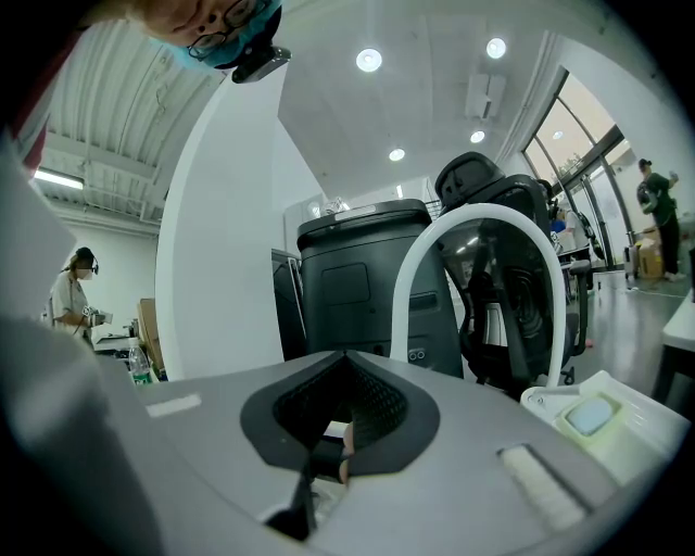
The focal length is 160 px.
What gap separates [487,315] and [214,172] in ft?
3.013

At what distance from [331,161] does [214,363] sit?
19.246 feet

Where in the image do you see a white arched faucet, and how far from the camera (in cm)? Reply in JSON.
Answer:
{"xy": [401, 304], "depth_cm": 14.7}

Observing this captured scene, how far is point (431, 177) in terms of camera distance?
510.1 cm

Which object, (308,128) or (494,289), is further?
(308,128)

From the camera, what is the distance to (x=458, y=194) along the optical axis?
1.587ft

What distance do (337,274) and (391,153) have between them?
5531mm

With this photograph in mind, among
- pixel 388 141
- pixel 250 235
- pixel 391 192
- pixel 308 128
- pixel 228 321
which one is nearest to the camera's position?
pixel 228 321

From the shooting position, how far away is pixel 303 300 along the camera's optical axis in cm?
61.2

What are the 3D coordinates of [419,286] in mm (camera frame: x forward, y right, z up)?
(487, 227, -41)

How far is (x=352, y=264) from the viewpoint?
538mm

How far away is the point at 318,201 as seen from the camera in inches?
71.24

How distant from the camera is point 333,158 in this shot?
4.586 metres

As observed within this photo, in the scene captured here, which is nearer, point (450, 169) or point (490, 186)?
point (490, 186)

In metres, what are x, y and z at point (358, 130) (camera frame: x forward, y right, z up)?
(3.766, 0.333, 4.002)

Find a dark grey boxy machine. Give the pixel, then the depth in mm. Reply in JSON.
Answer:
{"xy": [353, 288], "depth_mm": 527}

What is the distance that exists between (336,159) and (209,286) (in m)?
5.720

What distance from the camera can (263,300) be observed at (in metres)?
0.377

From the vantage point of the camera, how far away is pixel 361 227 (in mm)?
543
